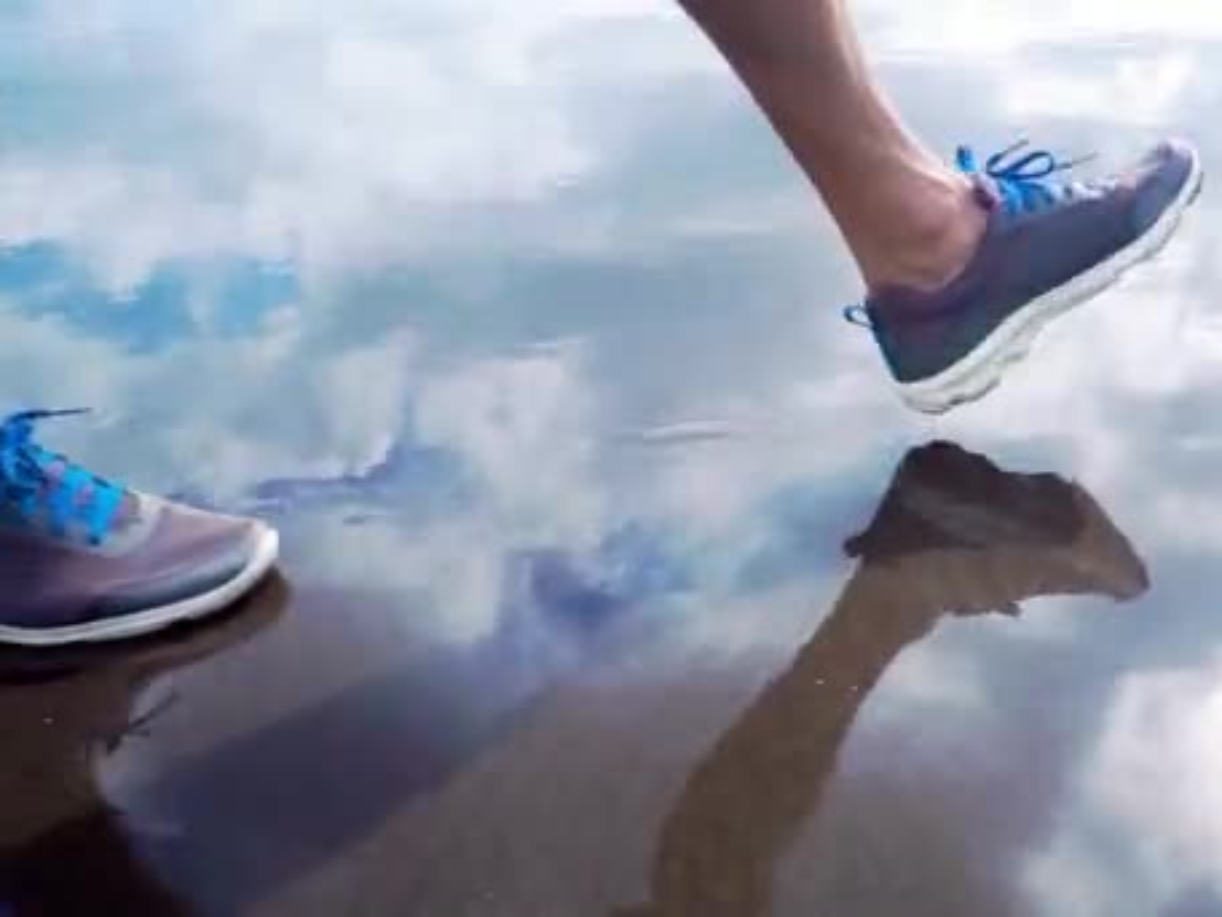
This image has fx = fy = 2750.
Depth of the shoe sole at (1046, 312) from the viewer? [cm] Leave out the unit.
199

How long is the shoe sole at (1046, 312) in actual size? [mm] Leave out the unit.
259

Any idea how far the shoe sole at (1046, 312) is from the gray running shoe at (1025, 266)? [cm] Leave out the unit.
4

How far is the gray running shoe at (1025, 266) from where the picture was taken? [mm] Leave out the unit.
1981

